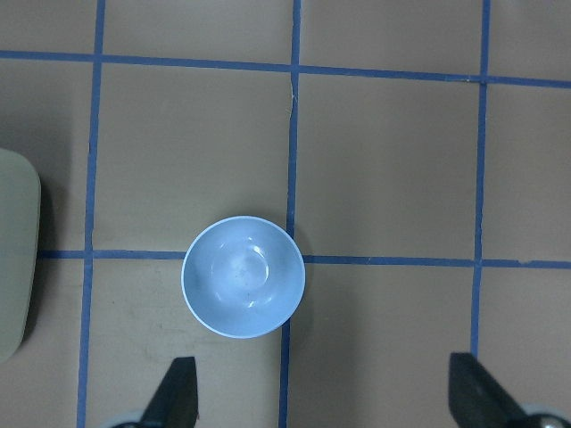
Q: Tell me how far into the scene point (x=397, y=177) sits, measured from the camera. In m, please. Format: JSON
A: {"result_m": 0.521}
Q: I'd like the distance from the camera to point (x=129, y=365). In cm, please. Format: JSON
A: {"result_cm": 50.5}
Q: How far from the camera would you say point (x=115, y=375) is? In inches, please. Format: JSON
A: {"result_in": 19.9}
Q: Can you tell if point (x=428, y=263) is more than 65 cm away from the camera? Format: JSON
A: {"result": false}
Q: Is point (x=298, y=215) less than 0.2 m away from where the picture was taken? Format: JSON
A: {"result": false}
